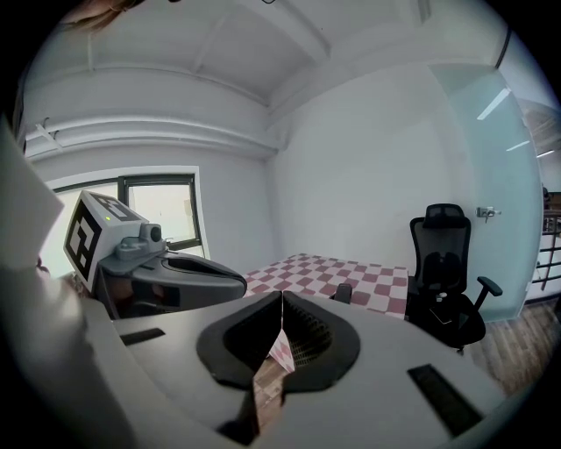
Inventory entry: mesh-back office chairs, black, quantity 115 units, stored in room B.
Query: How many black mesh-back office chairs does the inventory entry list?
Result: The entry lists 115 units.
Query: Ranking pixel column 344, row 155 and pixel column 267, row 214 by distance from the camera, which comes out farther? Answer in a sentence.
Result: Pixel column 267, row 214 is the farther one.
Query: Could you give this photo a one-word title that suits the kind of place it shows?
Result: Workspace
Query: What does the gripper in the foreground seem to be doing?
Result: It seems to be held near a table with a checkered top, though no clear task can be made out.
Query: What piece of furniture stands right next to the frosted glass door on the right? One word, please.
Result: Chair
